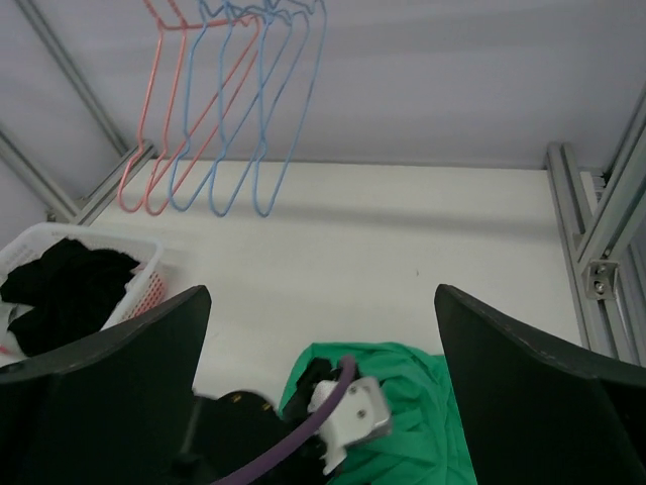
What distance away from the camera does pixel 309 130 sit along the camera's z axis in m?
0.905

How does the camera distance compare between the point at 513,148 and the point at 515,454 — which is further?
the point at 513,148

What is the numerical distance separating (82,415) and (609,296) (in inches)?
25.09

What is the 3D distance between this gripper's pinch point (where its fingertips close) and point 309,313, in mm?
512

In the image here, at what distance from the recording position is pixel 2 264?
28.80 inches

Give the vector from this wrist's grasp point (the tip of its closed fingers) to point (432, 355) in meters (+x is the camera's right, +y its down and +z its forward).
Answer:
(0.148, 0.128, 0.381)

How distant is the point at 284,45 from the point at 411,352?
60.8 cm

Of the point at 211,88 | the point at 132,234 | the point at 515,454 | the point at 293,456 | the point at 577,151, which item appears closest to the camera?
the point at 515,454

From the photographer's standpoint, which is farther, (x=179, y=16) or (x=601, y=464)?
(x=179, y=16)

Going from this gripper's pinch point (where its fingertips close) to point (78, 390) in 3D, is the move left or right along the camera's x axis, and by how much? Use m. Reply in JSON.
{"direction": "left", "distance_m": 0.044}

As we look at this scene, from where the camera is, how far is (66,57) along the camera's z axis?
3.016 ft

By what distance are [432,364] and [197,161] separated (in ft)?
2.650

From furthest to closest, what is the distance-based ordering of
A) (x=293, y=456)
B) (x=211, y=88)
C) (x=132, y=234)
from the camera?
1. (x=211, y=88)
2. (x=132, y=234)
3. (x=293, y=456)

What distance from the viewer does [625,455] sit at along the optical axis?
0.059 meters

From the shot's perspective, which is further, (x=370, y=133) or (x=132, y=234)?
(x=370, y=133)

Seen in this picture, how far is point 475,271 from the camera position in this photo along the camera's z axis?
0.648 metres

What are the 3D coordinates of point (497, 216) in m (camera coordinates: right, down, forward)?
(0.318, -0.057, 0.720)

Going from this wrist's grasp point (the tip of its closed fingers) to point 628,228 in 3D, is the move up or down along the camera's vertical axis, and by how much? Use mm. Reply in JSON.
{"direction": "up", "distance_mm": 41}

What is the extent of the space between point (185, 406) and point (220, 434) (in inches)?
5.22

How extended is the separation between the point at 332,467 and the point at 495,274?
44.7cm

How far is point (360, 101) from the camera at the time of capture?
2.668 ft

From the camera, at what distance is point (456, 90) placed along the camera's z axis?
0.742 metres

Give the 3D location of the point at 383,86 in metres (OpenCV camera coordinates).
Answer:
(0.117, -0.319, 0.776)

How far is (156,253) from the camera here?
66.3 cm

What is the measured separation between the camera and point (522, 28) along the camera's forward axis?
2.089ft

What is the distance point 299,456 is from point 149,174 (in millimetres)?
919

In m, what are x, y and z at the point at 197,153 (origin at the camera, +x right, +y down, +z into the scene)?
(-0.337, -0.251, 1.045)
